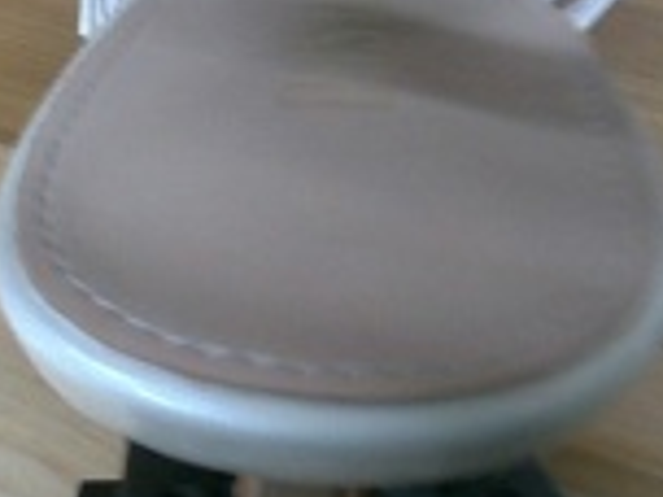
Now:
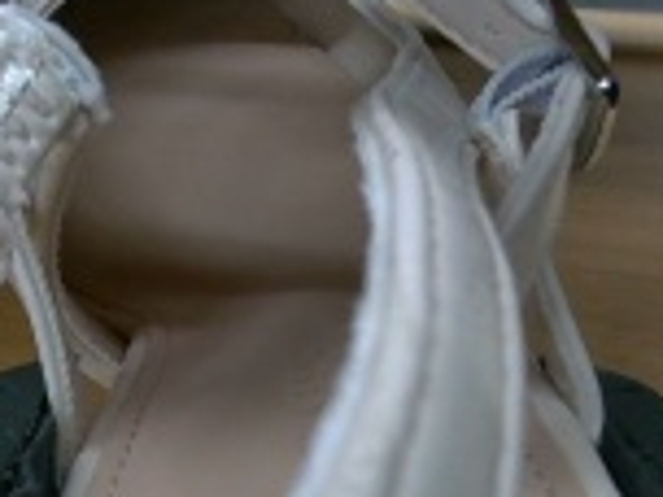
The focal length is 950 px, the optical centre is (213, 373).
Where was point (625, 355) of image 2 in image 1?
out of view
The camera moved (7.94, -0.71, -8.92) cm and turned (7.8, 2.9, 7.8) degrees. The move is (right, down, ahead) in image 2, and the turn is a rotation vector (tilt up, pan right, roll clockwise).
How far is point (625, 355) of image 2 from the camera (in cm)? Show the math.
In image 1: out of view, so can't triangulate
Depth ≈ 22.4 cm
